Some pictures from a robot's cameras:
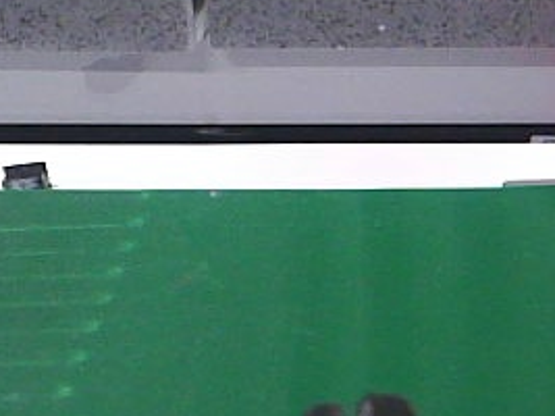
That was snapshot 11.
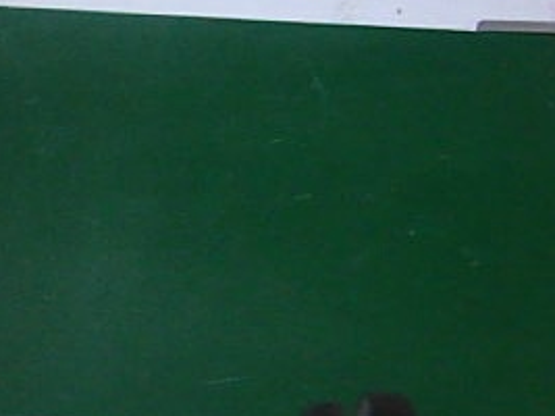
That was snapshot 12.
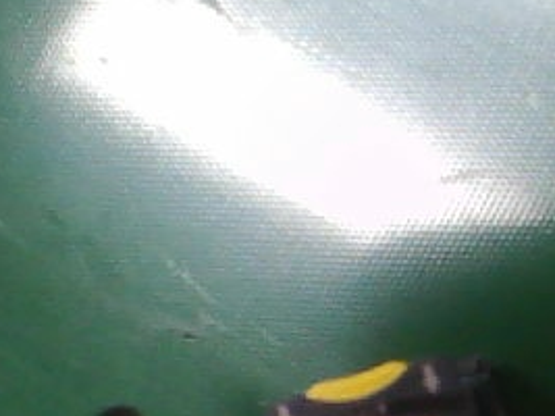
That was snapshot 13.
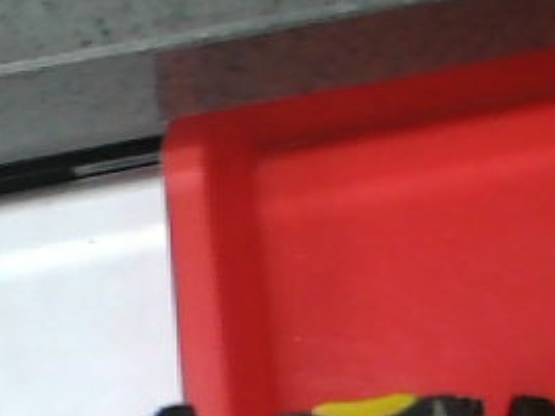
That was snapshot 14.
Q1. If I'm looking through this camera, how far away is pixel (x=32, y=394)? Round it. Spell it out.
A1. Thirty-three centimetres.

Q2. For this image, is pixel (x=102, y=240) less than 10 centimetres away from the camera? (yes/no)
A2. No.

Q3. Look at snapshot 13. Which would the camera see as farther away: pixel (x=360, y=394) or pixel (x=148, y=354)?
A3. Pixel (x=148, y=354).

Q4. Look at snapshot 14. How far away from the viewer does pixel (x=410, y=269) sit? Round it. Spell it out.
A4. Thirty-two centimetres.

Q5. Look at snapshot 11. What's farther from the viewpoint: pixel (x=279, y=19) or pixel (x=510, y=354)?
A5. Pixel (x=279, y=19).

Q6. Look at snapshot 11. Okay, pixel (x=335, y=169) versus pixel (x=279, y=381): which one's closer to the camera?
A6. Pixel (x=279, y=381).

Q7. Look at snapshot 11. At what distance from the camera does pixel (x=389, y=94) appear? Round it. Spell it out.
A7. Fifty-five centimetres.

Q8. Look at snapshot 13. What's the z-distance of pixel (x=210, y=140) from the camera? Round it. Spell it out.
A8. Sixteen centimetres.

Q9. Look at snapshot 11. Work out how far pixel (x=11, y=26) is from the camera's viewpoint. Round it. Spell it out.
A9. Fifty-four centimetres.

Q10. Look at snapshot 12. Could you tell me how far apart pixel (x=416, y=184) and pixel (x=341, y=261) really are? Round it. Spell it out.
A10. Four centimetres.

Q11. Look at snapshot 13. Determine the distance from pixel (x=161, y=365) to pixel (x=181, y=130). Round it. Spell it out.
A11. Four centimetres.

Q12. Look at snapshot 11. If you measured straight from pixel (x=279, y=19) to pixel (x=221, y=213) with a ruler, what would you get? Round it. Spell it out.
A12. Eighteen centimetres.

